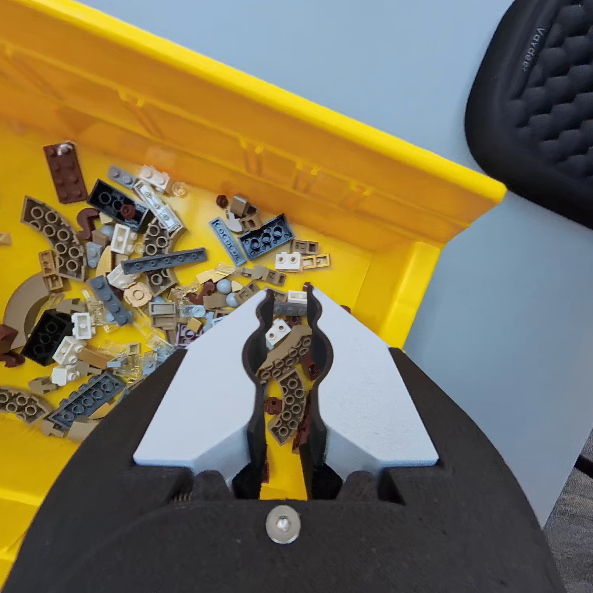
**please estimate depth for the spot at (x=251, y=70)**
190 mm

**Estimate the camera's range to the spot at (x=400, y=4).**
195 mm

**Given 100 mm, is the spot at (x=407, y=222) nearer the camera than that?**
Nope

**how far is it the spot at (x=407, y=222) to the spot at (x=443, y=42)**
140 mm

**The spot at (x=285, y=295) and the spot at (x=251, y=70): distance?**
137 mm

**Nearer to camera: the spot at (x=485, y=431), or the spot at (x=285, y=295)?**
The spot at (x=285, y=295)

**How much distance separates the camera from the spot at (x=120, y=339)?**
190 mm

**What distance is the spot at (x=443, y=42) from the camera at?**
198 mm

